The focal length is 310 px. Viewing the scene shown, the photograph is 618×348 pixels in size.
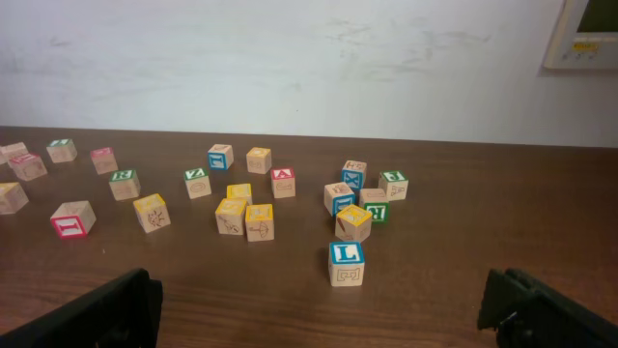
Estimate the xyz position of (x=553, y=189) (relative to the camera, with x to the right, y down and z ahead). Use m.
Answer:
(0.365, 0.025, 0.457)

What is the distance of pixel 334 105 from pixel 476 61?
25.4 centimetres

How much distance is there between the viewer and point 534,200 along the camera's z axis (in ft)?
1.427

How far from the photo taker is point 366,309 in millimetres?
284

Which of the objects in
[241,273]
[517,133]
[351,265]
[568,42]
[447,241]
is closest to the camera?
[351,265]

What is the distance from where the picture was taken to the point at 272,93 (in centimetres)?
59.9

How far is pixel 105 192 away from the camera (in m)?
0.456

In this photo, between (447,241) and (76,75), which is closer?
(447,241)

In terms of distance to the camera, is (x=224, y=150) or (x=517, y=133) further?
(x=517, y=133)

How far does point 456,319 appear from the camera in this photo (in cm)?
27.5

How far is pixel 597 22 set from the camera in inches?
18.57

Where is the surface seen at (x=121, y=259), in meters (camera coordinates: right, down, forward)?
(-0.202, 0.094, 0.340)

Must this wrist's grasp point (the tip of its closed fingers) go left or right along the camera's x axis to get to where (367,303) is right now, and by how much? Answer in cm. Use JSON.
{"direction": "right", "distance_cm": 5.7}

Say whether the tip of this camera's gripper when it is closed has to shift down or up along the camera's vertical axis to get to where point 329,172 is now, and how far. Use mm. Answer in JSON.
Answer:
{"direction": "up", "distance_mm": 36}

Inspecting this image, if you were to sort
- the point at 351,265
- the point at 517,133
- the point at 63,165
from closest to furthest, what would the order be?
the point at 351,265, the point at 63,165, the point at 517,133

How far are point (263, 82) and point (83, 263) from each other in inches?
15.89

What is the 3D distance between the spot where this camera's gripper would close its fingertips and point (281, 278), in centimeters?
23.4

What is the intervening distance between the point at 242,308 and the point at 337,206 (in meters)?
0.168

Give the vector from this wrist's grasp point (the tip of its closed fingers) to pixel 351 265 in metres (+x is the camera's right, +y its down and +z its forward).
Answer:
(0.043, 0.051, 0.198)

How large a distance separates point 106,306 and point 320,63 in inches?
21.61

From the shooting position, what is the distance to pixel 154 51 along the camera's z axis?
58.4cm

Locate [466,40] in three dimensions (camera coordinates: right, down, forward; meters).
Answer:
(0.267, -0.221, 0.516)

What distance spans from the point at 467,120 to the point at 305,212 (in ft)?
1.246

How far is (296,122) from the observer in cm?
62.4

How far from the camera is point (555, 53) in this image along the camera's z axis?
0.498 meters

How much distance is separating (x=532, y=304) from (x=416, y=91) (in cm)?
55.1

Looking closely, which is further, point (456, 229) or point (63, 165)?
point (63, 165)
